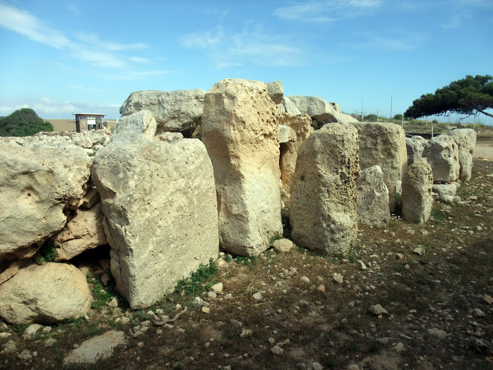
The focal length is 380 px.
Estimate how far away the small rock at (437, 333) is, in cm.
369.9
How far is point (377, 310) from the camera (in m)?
4.04
